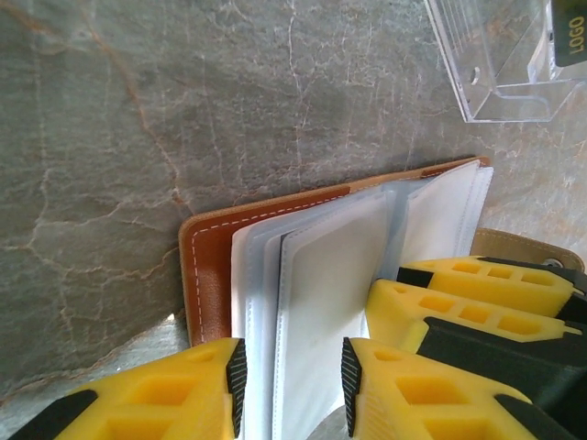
To center the dark card seen at (570,38) on the tool axis, the gripper moves 9.9 cm to the right and 7.5 cm up.
Ignoring sideways offset, the dark card seen at (570,38) is ahead of the fingertips along the approach axis by 7.8 cm.
